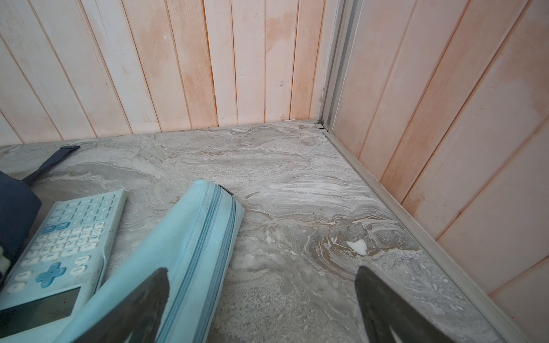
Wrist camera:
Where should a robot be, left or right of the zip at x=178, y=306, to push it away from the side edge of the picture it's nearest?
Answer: left
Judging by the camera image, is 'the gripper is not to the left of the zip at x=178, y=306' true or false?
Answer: true
